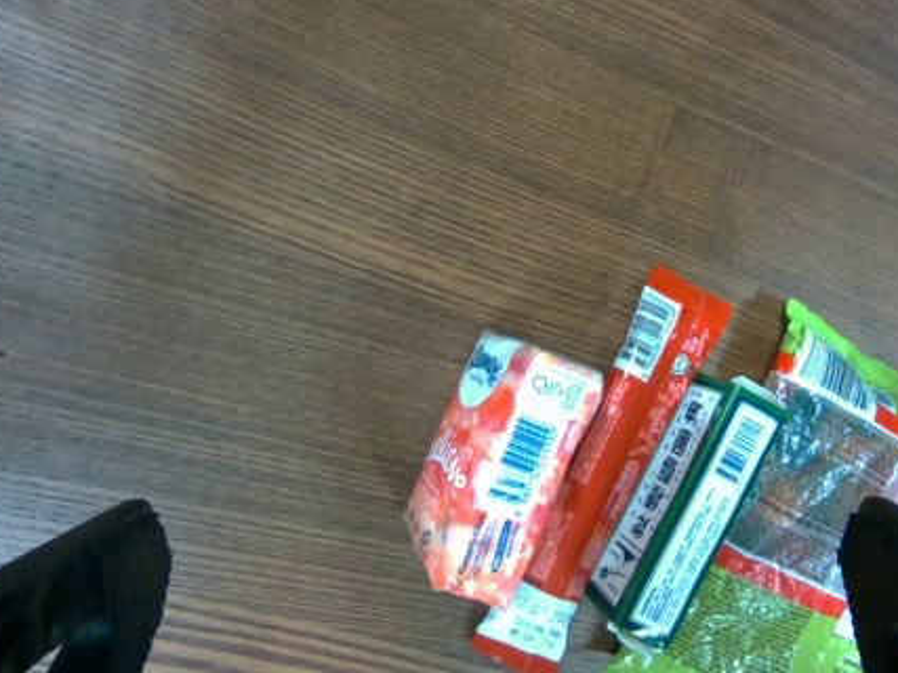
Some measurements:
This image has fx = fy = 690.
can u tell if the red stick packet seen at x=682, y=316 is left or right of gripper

Right

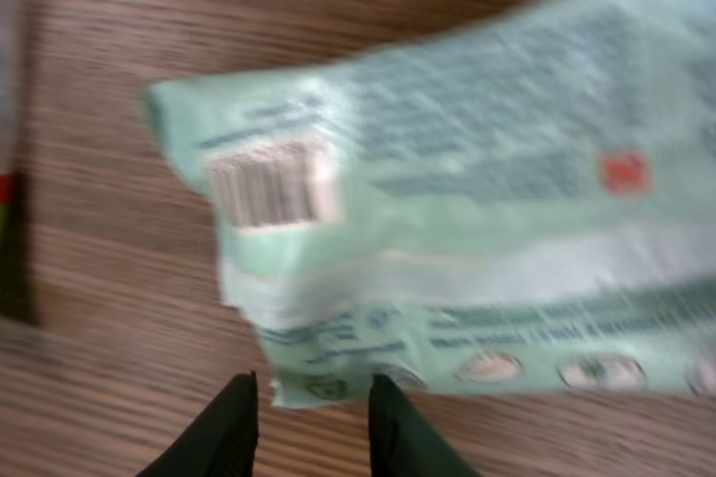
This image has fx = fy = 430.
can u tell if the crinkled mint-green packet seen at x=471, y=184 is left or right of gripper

Right

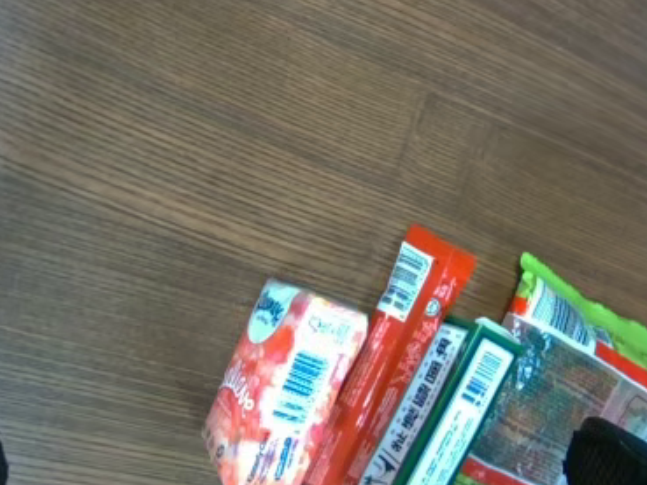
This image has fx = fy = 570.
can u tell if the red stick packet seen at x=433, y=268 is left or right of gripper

Right

